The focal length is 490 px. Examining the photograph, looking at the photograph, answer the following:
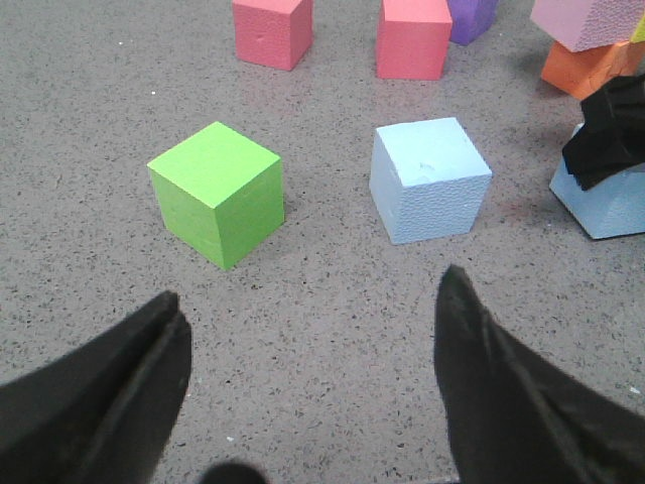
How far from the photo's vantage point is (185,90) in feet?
1.546

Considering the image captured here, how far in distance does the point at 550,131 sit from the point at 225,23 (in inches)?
14.34

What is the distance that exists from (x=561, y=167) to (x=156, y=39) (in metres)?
0.421

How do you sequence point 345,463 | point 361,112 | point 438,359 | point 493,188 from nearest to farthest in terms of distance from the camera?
point 438,359 → point 345,463 → point 493,188 → point 361,112

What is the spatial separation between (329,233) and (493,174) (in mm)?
149

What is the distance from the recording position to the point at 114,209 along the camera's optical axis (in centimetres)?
36.6

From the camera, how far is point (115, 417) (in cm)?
7.9

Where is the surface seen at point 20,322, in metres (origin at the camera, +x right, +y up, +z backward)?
(-0.183, -0.062, -0.302)

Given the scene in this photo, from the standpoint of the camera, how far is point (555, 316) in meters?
0.315

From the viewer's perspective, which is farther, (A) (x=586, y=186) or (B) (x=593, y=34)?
(B) (x=593, y=34)

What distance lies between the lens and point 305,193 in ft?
1.257

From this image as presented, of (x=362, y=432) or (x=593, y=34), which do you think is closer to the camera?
(x=362, y=432)

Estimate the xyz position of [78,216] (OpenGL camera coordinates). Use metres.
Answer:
(-0.177, 0.002, -0.360)

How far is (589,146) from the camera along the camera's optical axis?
318 mm

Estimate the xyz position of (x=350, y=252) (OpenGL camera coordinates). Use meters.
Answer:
(0.019, -0.023, -0.345)

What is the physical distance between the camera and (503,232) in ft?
1.185

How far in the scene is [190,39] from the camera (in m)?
0.535

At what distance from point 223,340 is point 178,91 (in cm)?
27.1

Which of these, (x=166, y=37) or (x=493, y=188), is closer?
(x=493, y=188)

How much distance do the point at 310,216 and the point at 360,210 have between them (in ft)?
0.125

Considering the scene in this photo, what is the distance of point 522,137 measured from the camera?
437 mm

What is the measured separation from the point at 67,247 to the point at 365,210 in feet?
0.693

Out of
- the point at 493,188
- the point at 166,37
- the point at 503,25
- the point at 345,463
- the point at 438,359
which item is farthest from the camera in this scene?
the point at 503,25
